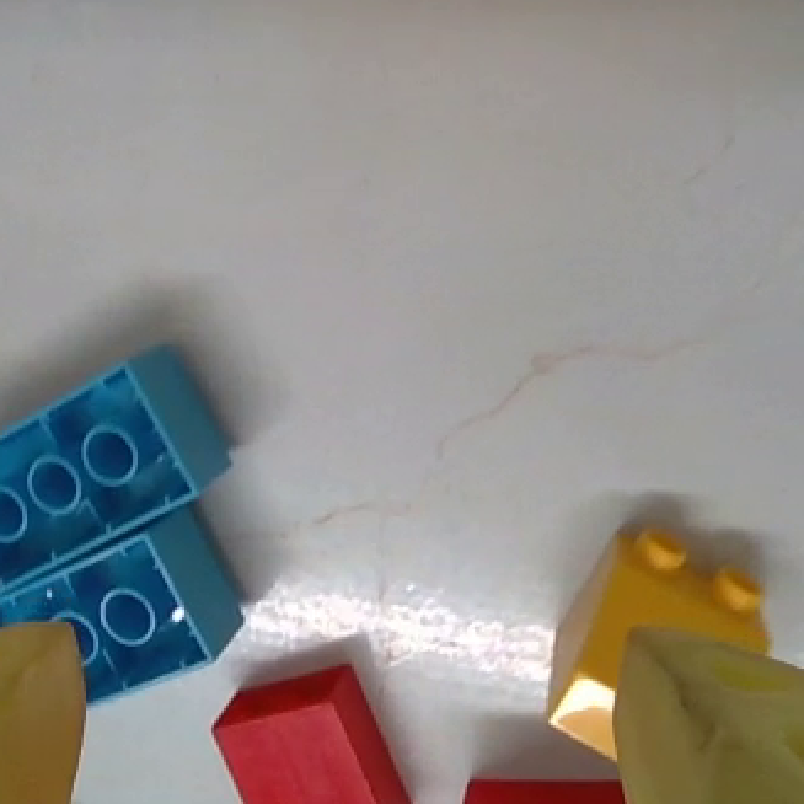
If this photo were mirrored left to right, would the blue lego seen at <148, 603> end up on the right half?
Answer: Yes
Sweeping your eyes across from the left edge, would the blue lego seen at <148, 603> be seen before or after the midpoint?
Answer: Before
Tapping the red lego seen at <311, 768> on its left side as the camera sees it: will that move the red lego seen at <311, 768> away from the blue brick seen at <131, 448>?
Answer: Yes
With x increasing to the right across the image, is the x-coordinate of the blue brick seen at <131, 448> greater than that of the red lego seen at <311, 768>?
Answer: No
